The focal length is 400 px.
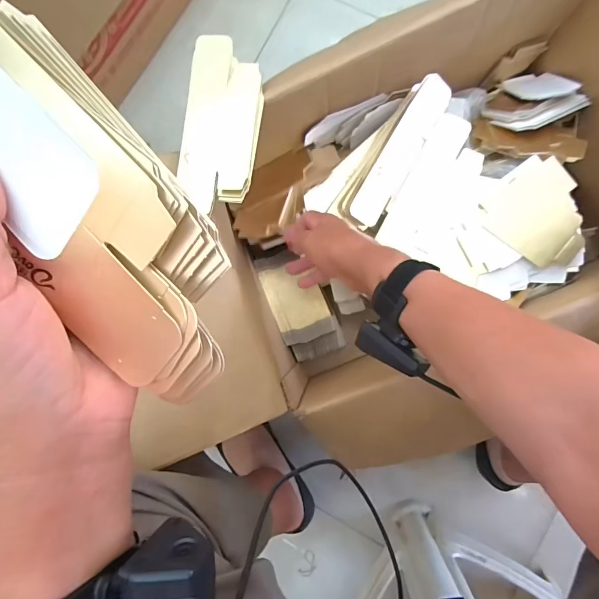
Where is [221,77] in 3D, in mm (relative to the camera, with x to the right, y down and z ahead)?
(-87, -250, 455)

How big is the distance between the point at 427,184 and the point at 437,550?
491 millimetres

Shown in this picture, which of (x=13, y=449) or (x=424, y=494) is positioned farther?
(x=424, y=494)

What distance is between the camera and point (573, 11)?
0.521 meters

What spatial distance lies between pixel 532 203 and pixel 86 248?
0.516 meters

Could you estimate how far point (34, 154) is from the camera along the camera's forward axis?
0.188 m

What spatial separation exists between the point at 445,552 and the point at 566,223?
470 mm

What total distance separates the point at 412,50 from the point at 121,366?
0.485 m

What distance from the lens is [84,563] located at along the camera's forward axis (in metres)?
0.168

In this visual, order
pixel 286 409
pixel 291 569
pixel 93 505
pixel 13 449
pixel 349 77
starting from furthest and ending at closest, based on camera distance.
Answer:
1. pixel 291 569
2. pixel 349 77
3. pixel 286 409
4. pixel 93 505
5. pixel 13 449

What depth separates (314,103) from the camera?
494 mm

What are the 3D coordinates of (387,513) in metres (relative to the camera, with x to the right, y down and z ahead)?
(0.145, 0.351, 0.664)

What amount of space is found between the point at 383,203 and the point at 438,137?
10.8 cm

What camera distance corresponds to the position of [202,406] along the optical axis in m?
0.395

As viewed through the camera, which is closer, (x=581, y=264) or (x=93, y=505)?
(x=93, y=505)

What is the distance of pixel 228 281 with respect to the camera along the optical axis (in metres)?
0.432

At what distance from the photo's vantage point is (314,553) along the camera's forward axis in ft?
2.228

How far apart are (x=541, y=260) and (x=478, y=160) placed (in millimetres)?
149

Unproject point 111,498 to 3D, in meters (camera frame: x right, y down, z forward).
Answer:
(-0.083, 0.088, 0.179)

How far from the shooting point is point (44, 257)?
0.574ft

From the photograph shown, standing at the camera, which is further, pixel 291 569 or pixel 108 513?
pixel 291 569

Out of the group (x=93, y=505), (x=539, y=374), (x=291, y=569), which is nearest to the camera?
(x=93, y=505)

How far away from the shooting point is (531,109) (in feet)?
1.719
